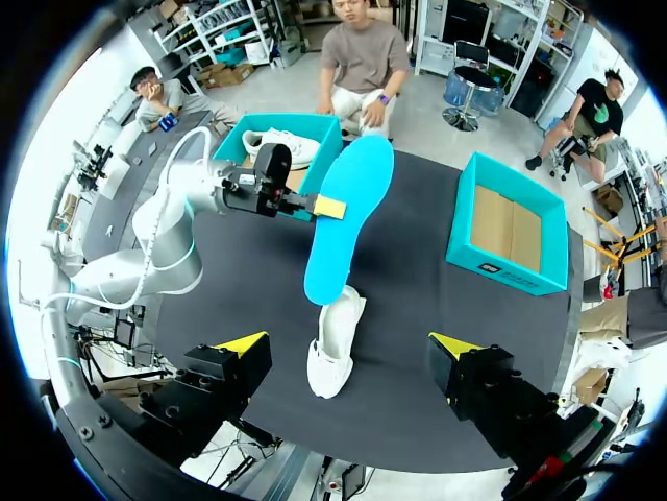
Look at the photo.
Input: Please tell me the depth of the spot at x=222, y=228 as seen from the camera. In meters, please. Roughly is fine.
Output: 0.65 m
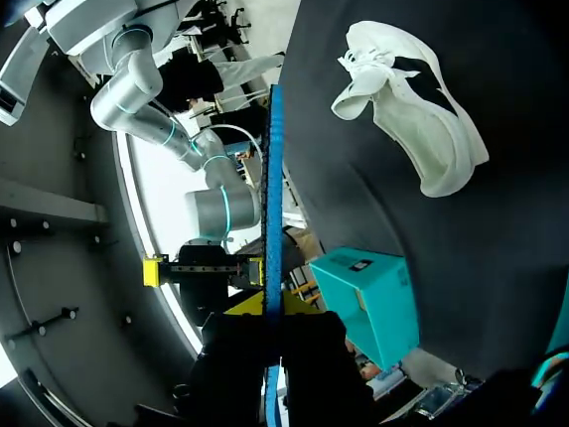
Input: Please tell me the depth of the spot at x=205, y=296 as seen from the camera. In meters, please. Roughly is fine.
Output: 0.24 m
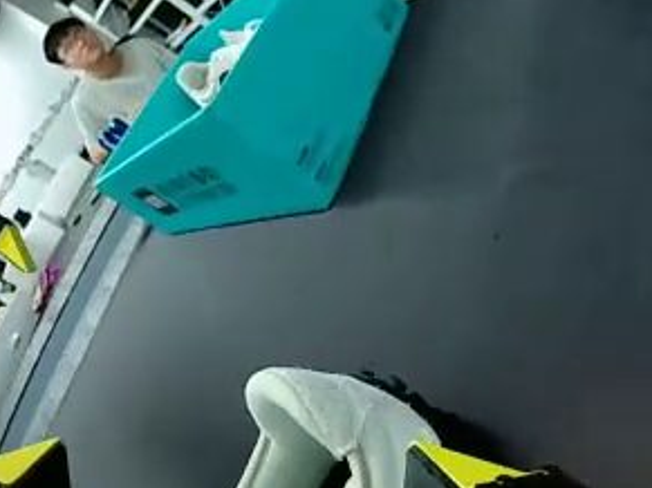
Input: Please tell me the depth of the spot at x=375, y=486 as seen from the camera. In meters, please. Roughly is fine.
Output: 0.15 m
